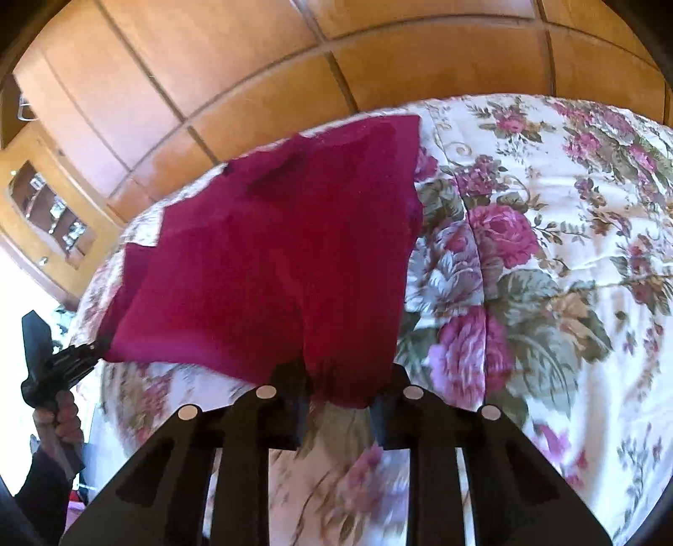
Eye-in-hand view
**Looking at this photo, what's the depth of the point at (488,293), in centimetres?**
13.5 cm

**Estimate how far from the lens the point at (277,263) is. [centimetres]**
18.7 cm

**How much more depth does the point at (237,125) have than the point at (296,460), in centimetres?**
34.7 cm

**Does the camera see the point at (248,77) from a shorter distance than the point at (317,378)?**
no

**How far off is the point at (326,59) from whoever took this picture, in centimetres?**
32.6 cm

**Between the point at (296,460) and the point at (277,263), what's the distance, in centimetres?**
13.6 cm

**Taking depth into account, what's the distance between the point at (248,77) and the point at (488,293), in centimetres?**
53.7 cm

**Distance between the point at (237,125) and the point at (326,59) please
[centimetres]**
25.5 cm

